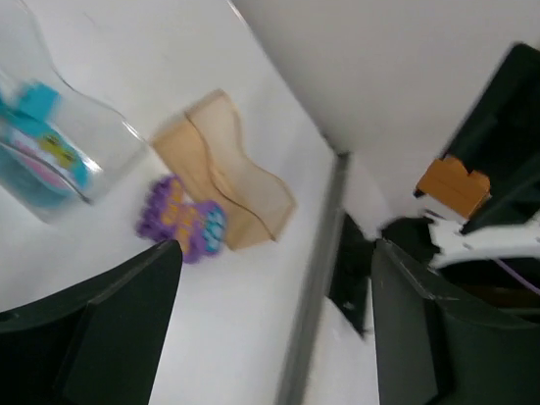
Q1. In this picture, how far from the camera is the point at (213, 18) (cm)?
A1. 60.5

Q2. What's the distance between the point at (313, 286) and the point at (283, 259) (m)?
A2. 0.070

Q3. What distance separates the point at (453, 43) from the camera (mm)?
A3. 654

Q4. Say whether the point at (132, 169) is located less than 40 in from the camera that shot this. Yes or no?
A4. Yes.

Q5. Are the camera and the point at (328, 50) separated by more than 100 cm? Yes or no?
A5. No.

